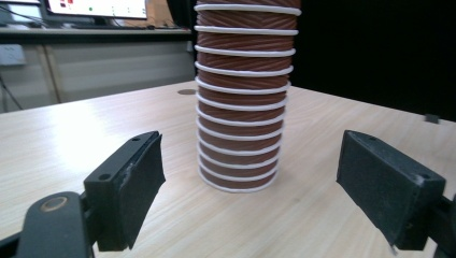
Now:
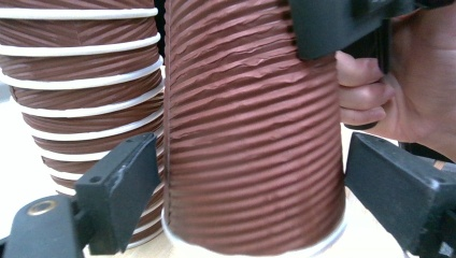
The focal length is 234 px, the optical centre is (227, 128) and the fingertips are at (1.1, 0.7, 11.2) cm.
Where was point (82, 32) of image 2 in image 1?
[264, 20]
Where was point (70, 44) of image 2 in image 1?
[256, 27]
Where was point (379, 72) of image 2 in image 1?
out of view
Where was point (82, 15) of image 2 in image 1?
[268, 9]
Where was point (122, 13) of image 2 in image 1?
[287, 9]
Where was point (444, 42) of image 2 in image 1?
out of view
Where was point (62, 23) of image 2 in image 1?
[256, 13]
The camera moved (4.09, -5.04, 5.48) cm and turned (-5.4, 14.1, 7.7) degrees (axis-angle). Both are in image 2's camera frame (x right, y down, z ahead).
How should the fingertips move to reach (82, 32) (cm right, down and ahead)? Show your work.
Same point in image 1: (264, 20)
Lens distortion: small
With the camera's turn undone = (264, 20) rotated by (5.4, -14.1, -7.7) degrees = (189, -8)
Parallax in x = 189 - 82 = 107 px
Pixels from centre = 189 - 227 = -38 px
Depth = (focal length × move right - pixels from centre × move ahead) / parallax = (234 × 4.09 - (-38) × 5.48) / 107 = (957.06 - (-208.24)) / 107 = 1165.3 / 107 = 10.9 cm
Right of the camera = (x - centre x) × depth / focal length = (82 - 227) × 10.9 / 234 = -6.8 cm
Down from the camera = (y - centre y) × depth / focal length = (32 - 128) × 10.9 / 234 = -4.5 cm
From the fingertips = (right, down, depth) - fingertips = (-6.8, -4.5, 10.9) - (1.1, 0.7, 11.2) = (-7.9, -5.2, -0.3) cm
Would closing now pinch that exact spot? no
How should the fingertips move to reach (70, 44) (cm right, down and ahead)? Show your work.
Same point in image 1: (256, 27)
Lens distortion: small
With the camera's turn undone = (256, 27) rotated by (5.4, -14.1, -7.7) degrees = (182, 0)
Parallax in x = 182 - 70 = 112 px
Pixels from centre = 182 - 227 = -45 px
Depth = (focal length × move right - pixels from centre × move ahead) / parallax = (234 × 4.09 - (-45) × 5.48) / 112 = (957.06 - (-246.6)) / 112 = 1203.66 / 112 = 10.7 cm
Right of the camera = (x - centre x) × depth / focal length = (70 - 227) × 10.7 / 234 = -7.2 cm
Down from the camera = (y - centre y) × depth / focal length = (44 - 128) × 10.7 / 234 = -3.8 cm
From the fingertips = (right, down, depth) - fingertips = (-7.2, -3.8, 10.7) - (1.1, 0.7, 11.2) = (-8.3, -4.5, -0.5) cm
Would closing now pinch that exact spot? no
